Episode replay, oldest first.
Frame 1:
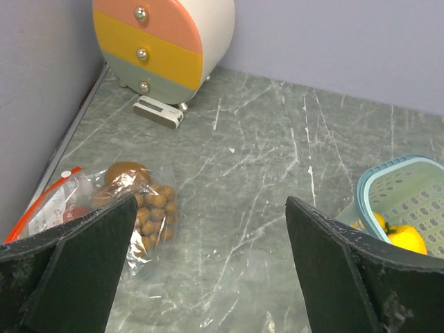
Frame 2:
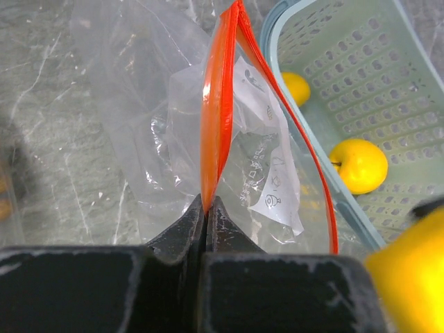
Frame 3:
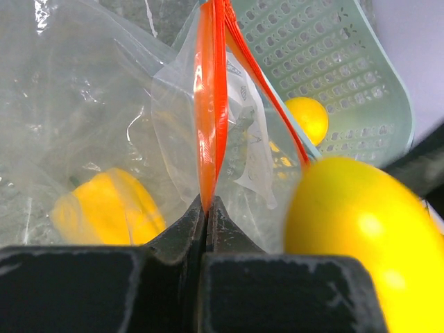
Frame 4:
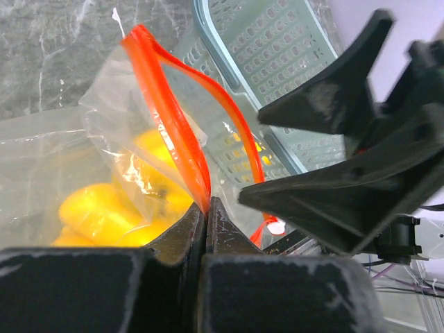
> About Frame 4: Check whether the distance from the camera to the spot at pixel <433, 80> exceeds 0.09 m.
yes
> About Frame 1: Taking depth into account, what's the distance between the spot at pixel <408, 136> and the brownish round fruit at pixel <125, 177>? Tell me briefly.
Around 0.719 m.
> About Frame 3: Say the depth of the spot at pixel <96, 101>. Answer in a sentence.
The camera is 0.301 m from the spot at pixel <96, 101>.
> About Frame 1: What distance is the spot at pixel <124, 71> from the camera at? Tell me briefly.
0.563 m.
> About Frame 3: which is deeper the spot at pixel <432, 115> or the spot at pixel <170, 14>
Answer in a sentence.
I'd go with the spot at pixel <432, 115>.
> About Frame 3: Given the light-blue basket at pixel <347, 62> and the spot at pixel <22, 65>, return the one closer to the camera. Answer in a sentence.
It looks like the spot at pixel <22, 65> is nearer.
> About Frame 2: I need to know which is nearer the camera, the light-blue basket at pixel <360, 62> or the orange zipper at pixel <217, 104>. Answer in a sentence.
The orange zipper is closer to the camera.
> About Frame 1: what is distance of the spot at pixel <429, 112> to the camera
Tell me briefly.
Estimated at 0.784 m.
